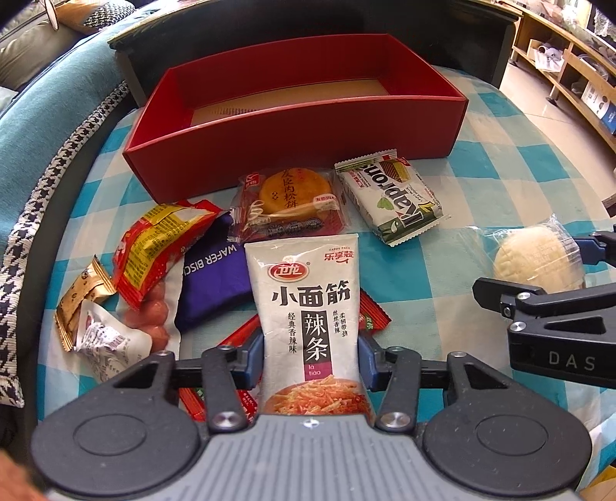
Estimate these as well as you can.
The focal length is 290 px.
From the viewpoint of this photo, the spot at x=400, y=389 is 7.4 centimeters away.
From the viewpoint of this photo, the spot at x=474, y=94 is 29.1 centimeters away.
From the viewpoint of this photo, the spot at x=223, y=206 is 22.6 centimeters away.
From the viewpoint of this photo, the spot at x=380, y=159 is 22.3 centimeters away.
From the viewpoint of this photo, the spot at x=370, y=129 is 20.1 centimeters away.
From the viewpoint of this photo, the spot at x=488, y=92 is 28.8 centimeters away.
